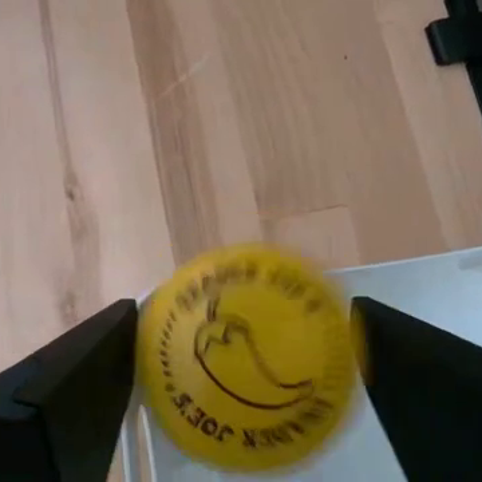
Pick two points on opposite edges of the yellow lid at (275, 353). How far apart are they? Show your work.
Real size ~ 4.8 cm
Opposite edges: (142, 376), (352, 341)
Apparent size = sqrt((352 - 142)**2 + (376 - 341)**2) = 213 px
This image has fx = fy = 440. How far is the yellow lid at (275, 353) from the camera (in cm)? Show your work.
Distance from the camera = focal length * real size / apparent size = 440 * 4.8 / 213 = 9.9 cm
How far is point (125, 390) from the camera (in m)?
0.09
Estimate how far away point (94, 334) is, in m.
0.08
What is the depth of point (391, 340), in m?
0.08
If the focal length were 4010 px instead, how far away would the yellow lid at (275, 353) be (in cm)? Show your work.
Distance from the camera = focal length * real size / apparent size = 4010 * 4.8 / 213 = 90.4 cm
